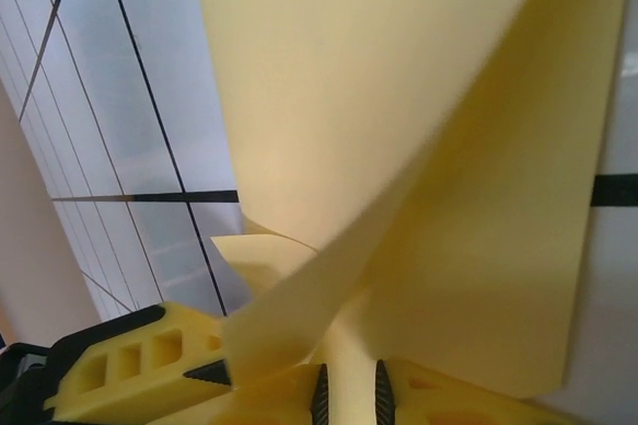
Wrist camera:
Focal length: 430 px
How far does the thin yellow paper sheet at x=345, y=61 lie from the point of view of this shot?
roughly 7.7 cm
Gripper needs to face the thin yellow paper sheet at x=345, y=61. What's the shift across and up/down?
left 0.2 cm and up 6.4 cm
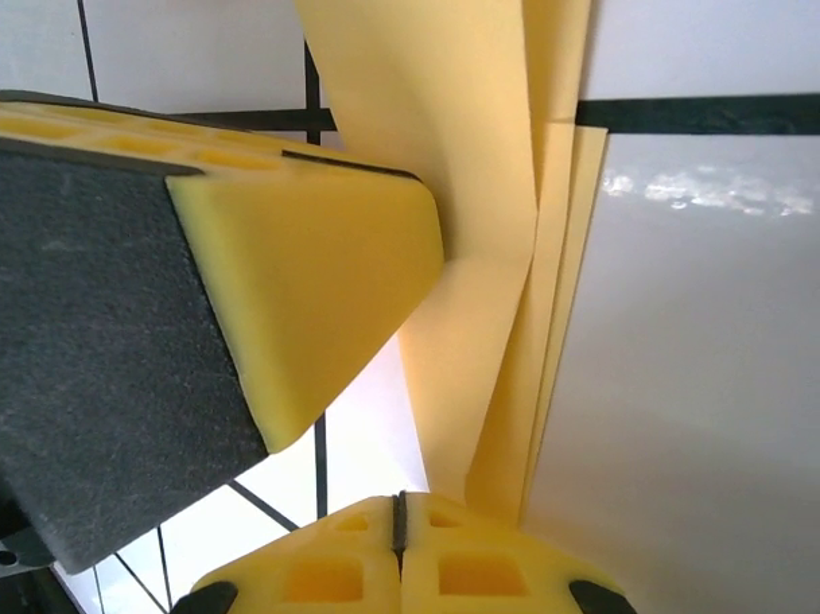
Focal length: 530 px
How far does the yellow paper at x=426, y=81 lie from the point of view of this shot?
roughly 7.7 cm
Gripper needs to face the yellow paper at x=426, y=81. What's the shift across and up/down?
right 0.3 cm and up 7.0 cm
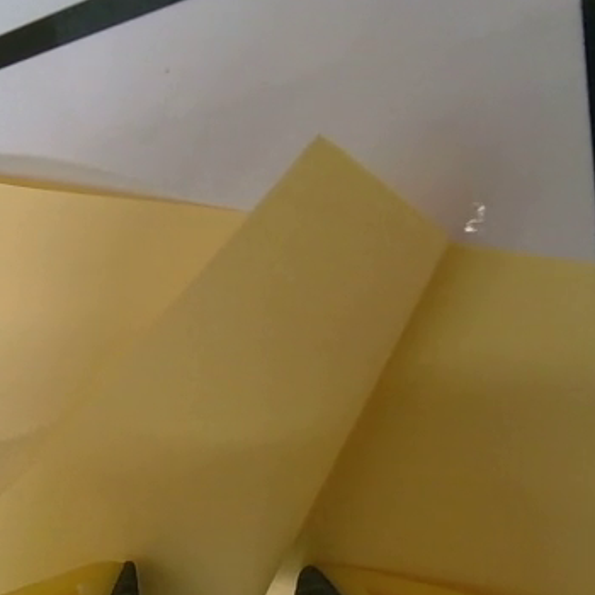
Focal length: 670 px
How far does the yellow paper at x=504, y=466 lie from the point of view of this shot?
roughly 7.4 cm
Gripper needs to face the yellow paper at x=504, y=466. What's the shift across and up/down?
right 3.0 cm and up 2.7 cm
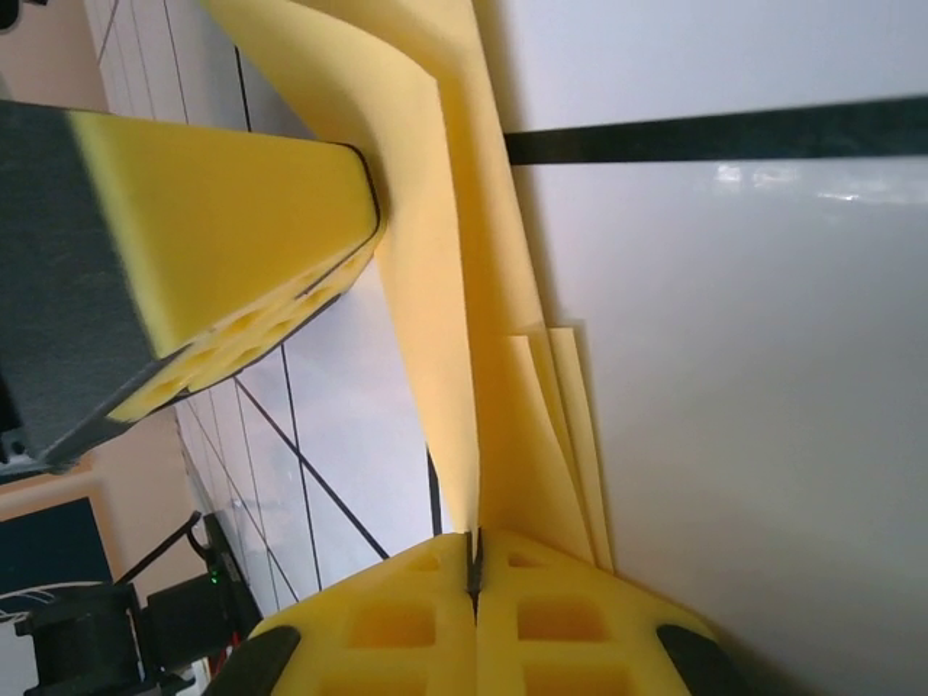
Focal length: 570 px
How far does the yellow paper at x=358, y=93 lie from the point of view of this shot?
roughly 9.0 cm
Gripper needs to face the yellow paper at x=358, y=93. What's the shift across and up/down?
left 1.9 cm and up 6.9 cm
